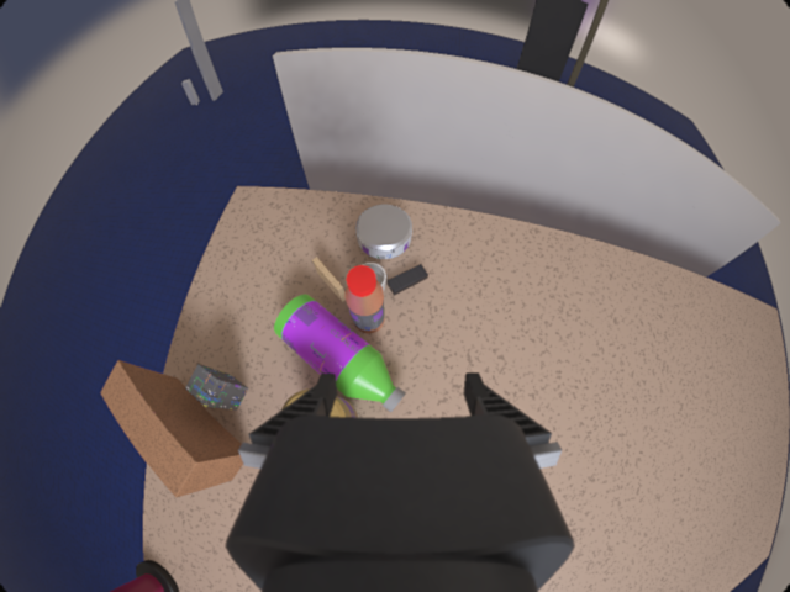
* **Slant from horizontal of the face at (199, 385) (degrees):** 0
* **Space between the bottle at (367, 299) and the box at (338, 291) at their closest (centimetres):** 2.2
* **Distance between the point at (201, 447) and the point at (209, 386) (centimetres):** 7.3
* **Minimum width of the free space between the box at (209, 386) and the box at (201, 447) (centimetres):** 3.1
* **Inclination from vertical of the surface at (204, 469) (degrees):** 0
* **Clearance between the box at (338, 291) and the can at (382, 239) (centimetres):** 6.6
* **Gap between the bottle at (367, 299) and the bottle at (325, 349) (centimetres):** 1.2
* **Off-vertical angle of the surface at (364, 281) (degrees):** 89
